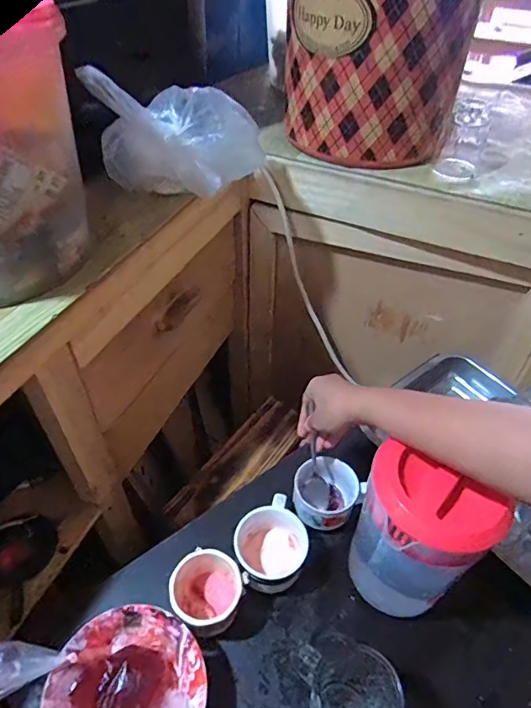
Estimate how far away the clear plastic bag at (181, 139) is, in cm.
62.2
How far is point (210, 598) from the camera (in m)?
0.51
